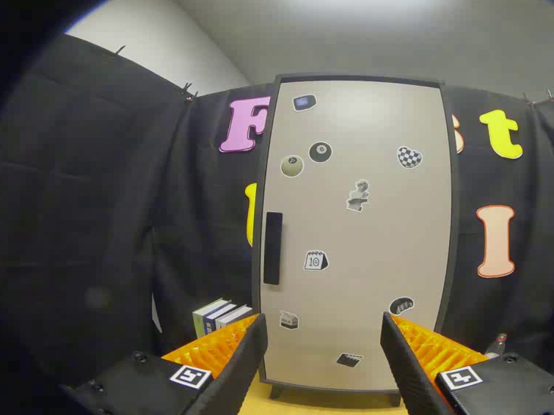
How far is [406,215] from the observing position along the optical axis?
372 mm

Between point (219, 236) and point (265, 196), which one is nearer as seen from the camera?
point (265, 196)

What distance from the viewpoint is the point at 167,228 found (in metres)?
1.057

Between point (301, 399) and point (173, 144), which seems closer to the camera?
point (301, 399)

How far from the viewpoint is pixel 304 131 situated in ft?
1.479

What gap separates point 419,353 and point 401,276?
33.0 centimetres

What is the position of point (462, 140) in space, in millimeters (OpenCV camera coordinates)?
(730, -341, 731)

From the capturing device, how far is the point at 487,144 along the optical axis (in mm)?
676

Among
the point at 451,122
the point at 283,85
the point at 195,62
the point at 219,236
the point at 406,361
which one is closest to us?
the point at 406,361

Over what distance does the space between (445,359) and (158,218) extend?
1.217 meters

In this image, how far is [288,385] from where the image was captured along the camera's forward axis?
42.3 centimetres

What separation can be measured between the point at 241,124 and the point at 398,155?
32.30 inches

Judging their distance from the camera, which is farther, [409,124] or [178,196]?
[178,196]

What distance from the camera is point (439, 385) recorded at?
1.88 inches

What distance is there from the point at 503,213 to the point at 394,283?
693mm

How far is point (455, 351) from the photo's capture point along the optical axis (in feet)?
0.226

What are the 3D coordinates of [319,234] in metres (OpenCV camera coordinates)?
(0.074, 0.054, 0.417)

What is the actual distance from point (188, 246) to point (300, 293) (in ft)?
2.417

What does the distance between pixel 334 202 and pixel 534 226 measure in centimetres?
88.4

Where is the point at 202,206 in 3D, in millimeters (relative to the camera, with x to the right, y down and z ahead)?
(-326, -9, 1020)

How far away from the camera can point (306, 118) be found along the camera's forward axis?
0.454 m

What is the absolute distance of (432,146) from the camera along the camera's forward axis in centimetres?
36.9

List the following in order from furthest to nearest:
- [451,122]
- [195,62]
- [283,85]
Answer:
1. [195,62]
2. [283,85]
3. [451,122]
